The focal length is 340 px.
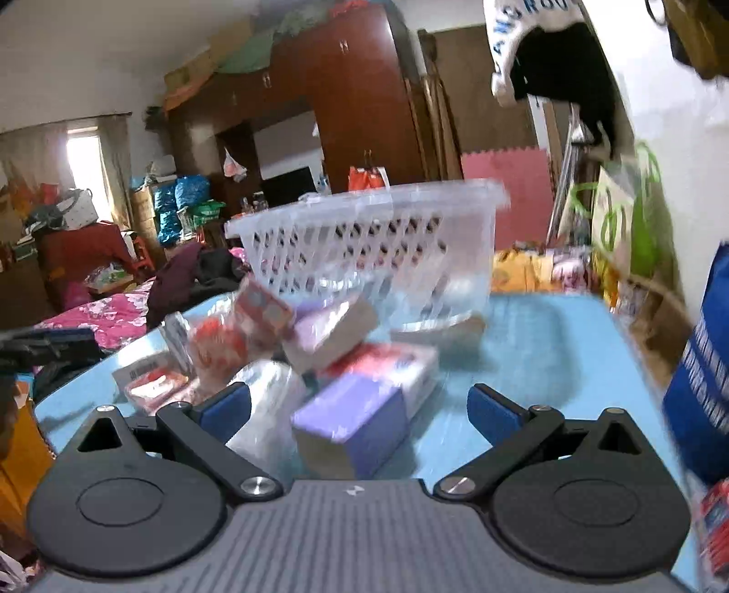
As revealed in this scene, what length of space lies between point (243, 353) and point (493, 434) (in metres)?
0.173

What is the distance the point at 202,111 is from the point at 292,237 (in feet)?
11.769

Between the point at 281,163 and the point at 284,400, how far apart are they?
3.522m

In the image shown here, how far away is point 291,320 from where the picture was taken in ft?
0.787

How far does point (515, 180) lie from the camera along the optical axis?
7.924 ft

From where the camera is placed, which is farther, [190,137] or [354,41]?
[190,137]

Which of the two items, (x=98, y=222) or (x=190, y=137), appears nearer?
(x=98, y=222)

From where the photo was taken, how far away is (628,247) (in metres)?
0.674

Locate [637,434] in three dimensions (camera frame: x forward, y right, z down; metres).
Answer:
(0.060, 0.070, 0.032)

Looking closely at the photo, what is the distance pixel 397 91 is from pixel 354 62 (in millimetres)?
441

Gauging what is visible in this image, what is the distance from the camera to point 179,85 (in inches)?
111.04

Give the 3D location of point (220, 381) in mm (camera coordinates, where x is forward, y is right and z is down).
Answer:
(223, -100, 53)

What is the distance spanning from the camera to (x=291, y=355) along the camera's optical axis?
0.233 m

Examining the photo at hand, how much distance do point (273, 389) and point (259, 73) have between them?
324.0cm

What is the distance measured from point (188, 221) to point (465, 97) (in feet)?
9.235

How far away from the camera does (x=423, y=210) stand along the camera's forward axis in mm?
238

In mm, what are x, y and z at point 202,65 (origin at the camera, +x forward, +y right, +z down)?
(2627, -1681, -2532)

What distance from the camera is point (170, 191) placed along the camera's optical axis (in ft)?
9.990

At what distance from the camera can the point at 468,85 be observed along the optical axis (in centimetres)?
232.5

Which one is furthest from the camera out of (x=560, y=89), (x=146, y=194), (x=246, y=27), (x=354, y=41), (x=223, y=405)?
(x=146, y=194)

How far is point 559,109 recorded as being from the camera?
1992mm

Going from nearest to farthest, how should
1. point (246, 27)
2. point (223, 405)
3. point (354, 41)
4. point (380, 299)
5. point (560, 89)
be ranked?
point (223, 405) < point (380, 299) < point (560, 89) < point (354, 41) < point (246, 27)

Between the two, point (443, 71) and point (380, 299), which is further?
point (443, 71)
